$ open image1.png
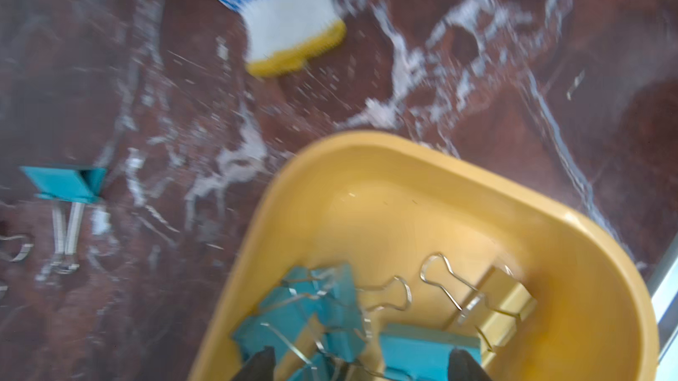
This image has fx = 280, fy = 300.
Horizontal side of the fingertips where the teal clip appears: left
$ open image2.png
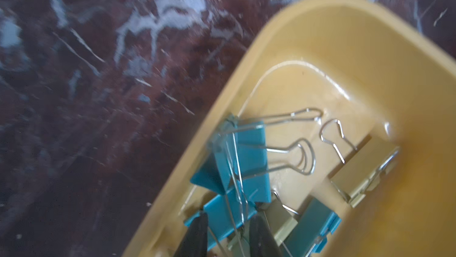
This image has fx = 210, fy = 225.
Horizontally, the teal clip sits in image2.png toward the right.
